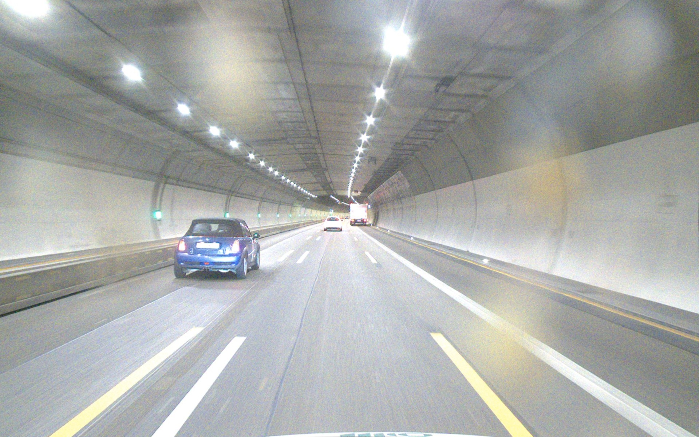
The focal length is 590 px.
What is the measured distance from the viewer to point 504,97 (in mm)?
16982

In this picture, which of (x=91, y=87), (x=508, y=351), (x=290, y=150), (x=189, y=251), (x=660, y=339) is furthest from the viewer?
(x=290, y=150)

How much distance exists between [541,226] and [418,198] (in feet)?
87.0

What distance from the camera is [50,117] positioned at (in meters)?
18.0

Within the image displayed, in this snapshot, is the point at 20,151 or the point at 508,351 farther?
the point at 20,151

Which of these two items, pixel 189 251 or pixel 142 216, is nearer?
pixel 189 251

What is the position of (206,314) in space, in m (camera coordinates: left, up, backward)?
(2.33, -1.49, -9.18)

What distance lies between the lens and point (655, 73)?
403 inches

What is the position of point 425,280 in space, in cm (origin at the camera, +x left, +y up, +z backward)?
(-169, -151, -1423)

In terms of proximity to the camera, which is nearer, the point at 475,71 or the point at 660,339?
the point at 660,339

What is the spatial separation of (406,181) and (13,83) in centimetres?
3356

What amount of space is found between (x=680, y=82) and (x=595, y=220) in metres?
4.56

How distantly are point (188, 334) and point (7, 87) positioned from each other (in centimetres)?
1126

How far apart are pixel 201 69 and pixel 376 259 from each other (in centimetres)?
870

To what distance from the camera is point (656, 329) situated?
322 inches

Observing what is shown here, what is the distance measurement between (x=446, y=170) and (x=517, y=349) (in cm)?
2359

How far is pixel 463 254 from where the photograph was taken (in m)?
22.7

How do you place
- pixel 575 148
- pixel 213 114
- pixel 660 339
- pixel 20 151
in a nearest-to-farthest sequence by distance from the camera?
pixel 660 339 < pixel 575 148 < pixel 20 151 < pixel 213 114

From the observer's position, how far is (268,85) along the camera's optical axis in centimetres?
1791

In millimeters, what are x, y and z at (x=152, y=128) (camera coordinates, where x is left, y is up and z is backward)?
(8225, 3343, -23825)

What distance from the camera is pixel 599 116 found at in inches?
501

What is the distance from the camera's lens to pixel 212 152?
31816 millimetres

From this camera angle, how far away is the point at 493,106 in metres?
18.2
